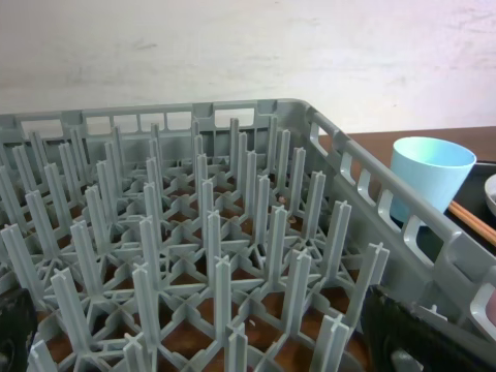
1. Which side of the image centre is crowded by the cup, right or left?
right
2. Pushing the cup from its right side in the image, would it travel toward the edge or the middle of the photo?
the middle
